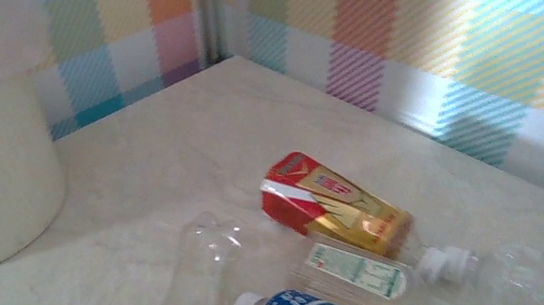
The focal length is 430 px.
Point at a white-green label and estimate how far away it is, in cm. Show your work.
Pixel: (384, 279)
Edges: (310, 253), (405, 287)
Span in the image = sqrt((405 - 310)^2 + (287 - 253)^2) = 101 px
True span ≈ 7.7 cm
Distance from the camera = focal length * true span / span in the image = 430 * 7.7 / 101 = 32.8 cm
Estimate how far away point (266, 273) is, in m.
0.420
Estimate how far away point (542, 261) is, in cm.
33.1
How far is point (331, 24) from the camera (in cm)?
58.3
